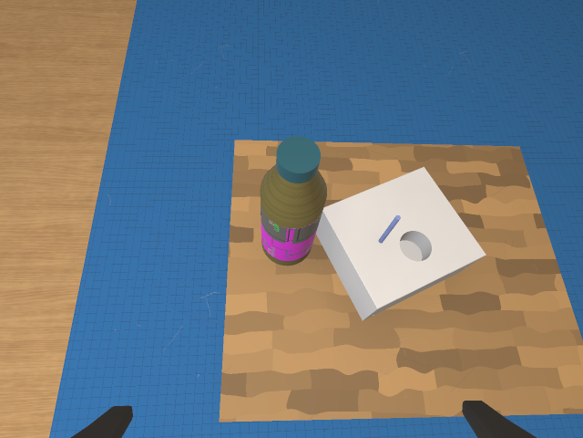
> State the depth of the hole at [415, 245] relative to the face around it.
approximately 24 mm
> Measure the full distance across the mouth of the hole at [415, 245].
approximately 30 mm
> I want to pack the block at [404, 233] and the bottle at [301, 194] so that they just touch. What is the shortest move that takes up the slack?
approximately 6 mm
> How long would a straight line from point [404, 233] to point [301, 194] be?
approximately 128 mm
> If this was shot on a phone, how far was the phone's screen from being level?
approximately 25°
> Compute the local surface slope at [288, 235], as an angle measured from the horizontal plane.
approximately 90°
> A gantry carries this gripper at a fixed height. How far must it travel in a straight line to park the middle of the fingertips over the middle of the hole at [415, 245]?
approximately 178 mm
